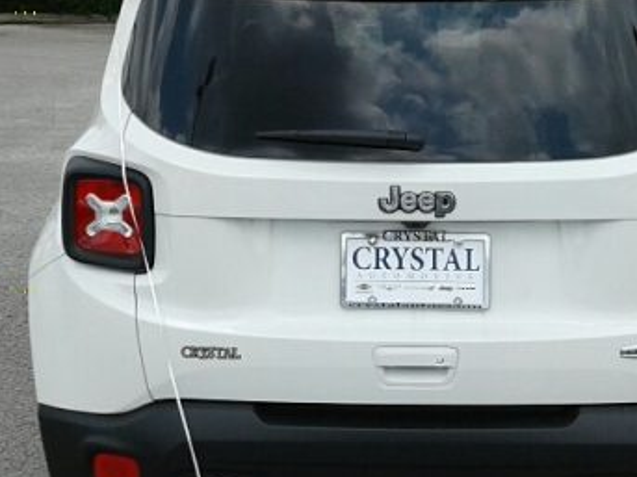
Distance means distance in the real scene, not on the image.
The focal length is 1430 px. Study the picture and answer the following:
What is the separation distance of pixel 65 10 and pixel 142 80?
25.8 m

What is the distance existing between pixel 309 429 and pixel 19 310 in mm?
3636

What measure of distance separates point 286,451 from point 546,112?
0.98 metres

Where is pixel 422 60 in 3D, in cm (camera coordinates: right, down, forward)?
(24, -41, 330)

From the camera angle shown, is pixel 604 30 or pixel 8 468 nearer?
pixel 604 30

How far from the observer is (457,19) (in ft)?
11.0

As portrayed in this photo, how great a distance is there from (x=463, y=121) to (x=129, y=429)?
1.06 m

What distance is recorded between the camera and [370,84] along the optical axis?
3.30 meters

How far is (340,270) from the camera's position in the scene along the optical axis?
325cm

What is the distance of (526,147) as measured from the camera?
324 cm

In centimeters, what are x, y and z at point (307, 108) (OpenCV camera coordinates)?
(-3, -30, 329)

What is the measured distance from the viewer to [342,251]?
128 inches

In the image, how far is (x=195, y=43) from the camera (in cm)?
337

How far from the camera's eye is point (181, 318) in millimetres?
3291

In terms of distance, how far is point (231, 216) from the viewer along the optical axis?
3.24 m

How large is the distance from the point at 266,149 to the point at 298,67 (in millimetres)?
214

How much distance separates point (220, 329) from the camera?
326cm

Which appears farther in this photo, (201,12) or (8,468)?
(8,468)

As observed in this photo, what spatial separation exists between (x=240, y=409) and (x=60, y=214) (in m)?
0.67

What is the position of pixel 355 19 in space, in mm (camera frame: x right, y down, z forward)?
(88, -518, 3353)
